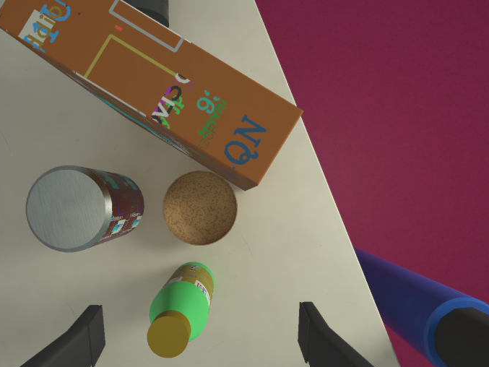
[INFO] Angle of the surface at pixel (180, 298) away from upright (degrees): 22
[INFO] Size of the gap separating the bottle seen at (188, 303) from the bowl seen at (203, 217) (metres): 0.023
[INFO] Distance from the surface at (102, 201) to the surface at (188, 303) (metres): 0.110
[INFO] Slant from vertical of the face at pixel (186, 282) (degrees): 0
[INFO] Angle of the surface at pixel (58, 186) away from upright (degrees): 90
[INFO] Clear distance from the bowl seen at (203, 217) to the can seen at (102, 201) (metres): 0.025
